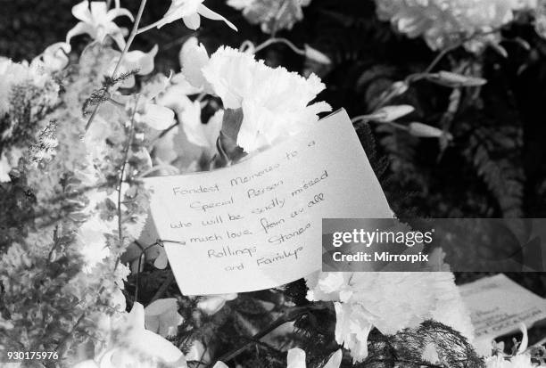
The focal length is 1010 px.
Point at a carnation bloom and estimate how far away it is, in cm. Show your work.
Position in the image: (387, 303)
Edge pixels: (307, 298), (462, 303)
Apparent size = √((462 − 307)² + (303 − 298)²) = 155 px
True size ≈ 6.8 cm
Distance from the camera = focal length × true size ÷ apparent size = 1010 × 6.8 ÷ 155 = 44.3 cm
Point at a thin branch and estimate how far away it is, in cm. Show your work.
Position in the image: (123, 171)
Edge pixels: (119, 244), (139, 94)
Apparent size = √((139 − 119)² + (244 − 94)²) = 151 px
True size ≈ 6.1 cm
Distance from the camera = focal length × true size ÷ apparent size = 1010 × 6.1 ÷ 151 = 40.8 cm
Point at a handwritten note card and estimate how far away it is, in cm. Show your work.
Position in the image: (264, 210)
Edge pixels: (168, 257), (368, 162)
Apparent size = √((368 − 168)² + (257 − 162)²) = 221 px
True size ≈ 9.9 cm
Distance from the camera = focal length × true size ÷ apparent size = 1010 × 9.9 ÷ 221 = 45.2 cm
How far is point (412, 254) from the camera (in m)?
0.46
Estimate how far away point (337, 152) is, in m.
0.45
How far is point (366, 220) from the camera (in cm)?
45.3
